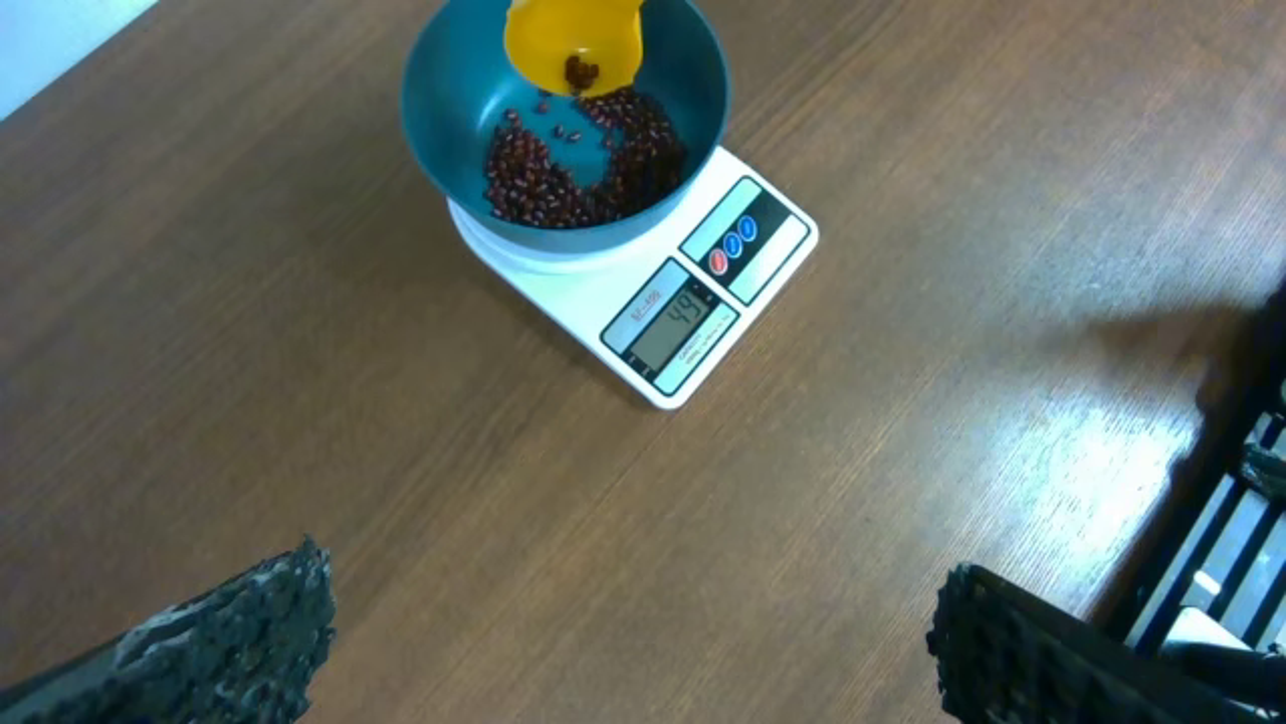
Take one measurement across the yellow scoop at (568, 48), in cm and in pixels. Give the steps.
Physical size ≈ 6.4 cm
Edge pixels: (507, 48), (641, 48)
Size in the image = 641 - 507 = 134 px
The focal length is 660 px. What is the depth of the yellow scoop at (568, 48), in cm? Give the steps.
Distance = focal length * physical size / size in the image = 660 * 6.4 / 134 = 31.5 cm
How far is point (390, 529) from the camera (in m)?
0.375
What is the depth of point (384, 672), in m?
0.354
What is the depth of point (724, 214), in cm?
40.4
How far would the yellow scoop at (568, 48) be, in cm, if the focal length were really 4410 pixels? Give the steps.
Distance = focal length * physical size / size in the image = 4410 * 6.4 / 134 = 210.6 cm
